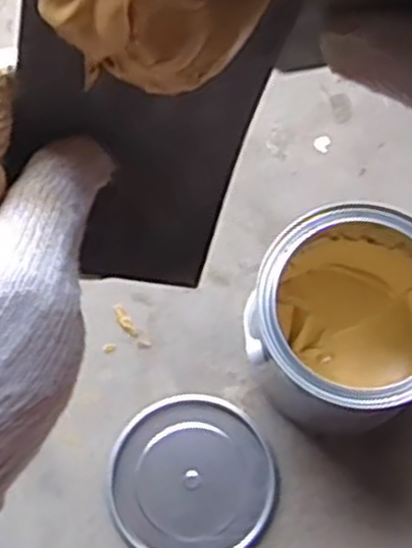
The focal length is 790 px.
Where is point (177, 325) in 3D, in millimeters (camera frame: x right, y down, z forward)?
(-26, 47, 731)

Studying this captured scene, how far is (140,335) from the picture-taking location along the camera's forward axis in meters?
0.73

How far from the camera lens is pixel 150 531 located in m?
0.68

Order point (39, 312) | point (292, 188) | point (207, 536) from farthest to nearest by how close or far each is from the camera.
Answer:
1. point (292, 188)
2. point (207, 536)
3. point (39, 312)

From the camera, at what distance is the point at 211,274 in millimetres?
740

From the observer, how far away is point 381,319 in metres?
0.72

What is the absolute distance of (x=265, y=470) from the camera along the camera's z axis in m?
0.69

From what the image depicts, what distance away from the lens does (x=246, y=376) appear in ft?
2.33

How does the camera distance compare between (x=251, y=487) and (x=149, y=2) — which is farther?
(x=251, y=487)

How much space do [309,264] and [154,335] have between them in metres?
0.16

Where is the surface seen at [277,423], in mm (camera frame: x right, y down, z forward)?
(64, 132, 699)

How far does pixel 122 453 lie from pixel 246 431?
4.33 inches

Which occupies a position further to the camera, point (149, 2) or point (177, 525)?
point (177, 525)

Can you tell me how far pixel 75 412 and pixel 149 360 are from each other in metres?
0.08

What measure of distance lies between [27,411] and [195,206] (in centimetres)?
9.3

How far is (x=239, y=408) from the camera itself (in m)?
0.70

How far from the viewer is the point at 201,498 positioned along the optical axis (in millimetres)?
685

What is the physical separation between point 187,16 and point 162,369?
1.803 ft

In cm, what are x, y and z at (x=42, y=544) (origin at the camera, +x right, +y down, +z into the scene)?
(-13.6, 22.6, 66.8)

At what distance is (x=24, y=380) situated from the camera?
22.1 cm

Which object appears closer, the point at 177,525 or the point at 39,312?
the point at 39,312

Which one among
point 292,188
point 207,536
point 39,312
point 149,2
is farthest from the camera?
point 292,188

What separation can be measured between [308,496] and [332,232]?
0.23 metres
